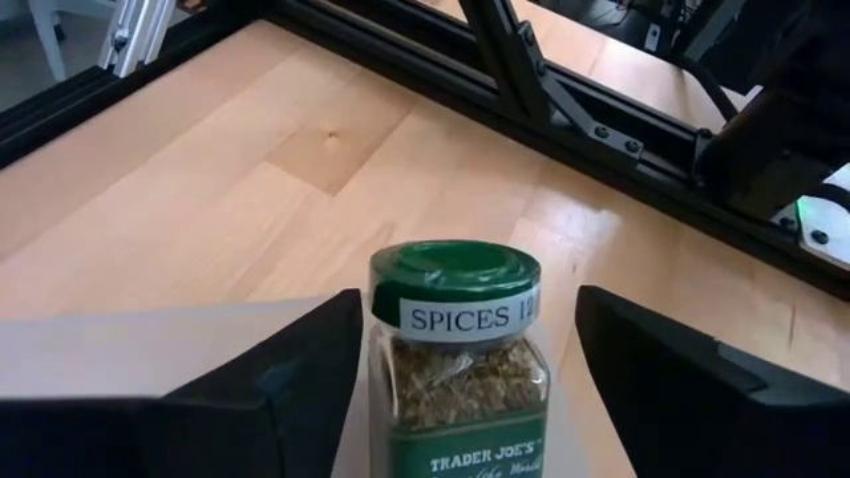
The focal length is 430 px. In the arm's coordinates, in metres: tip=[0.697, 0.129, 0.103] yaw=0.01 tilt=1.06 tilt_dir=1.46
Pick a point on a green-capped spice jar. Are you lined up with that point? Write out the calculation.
Green-capped spice jar: pixel (457, 348)
Going straight down, the gripper lands at: (463, 312)
Offset right in the image ≈ -0.001 m
Offset up in the image ≈ -0.007 m
Image right, in the arm's axes = (cos(yaw), sin(yaw)) = (cos(0.01), sin(0.01)) = (1.000, 0.010)
Image up, in the arm's axes = (-sin(yaw), cos(yaw)) = (-0.010, 1.000)
Move = offset right × image right + offset up × image up = -0.001 × (1.000, 0.010) + (-0.007) × (-0.010, 1.000) = (-0.001, -0.007) m
Goal = tip + move = (0.697, 0.129) + (-0.001, -0.007) = (0.696, 0.122) m
Length of the move = √((-0.001)² + (-0.007)²) = 0.007 m
Lined up (within 0.02 m)? 0.007 < 0.02, so yes
